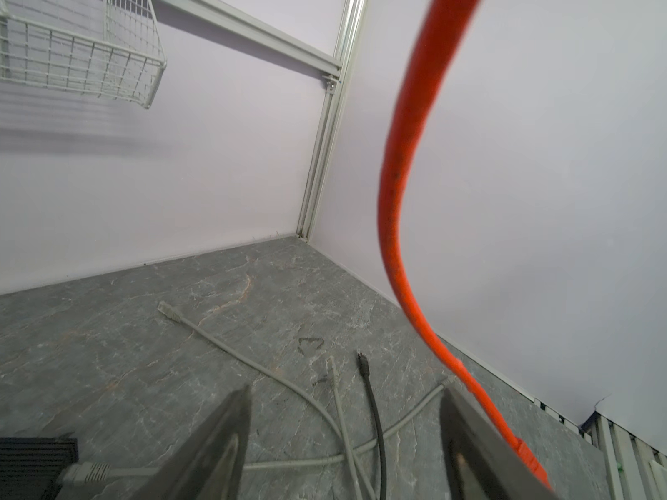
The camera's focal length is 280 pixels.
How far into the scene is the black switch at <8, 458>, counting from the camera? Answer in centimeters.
23.0

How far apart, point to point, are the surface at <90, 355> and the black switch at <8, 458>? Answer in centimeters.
11.9

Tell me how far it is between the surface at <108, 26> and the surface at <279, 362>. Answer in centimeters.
45.8

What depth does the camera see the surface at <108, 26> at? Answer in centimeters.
35.2

